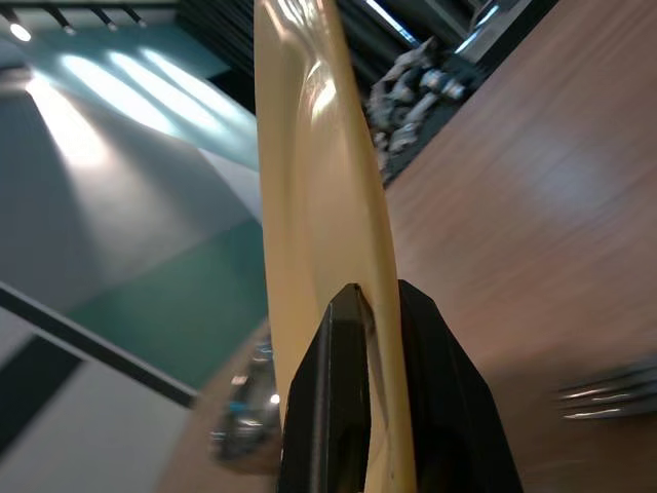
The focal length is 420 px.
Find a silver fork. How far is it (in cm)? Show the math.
Position in the image: (608, 394)
Endpoints: (606, 371), (612, 417)
Size in the image = √((612 − 606)² + (417 − 371)²) = 46 px
Real size ≈ 1.9 cm
Distance from the camera = focal length × real size ÷ size in the image = 420 × 1.9 ÷ 46 = 17.3 cm
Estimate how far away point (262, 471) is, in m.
0.370
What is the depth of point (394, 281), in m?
0.080
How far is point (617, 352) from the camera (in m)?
0.183
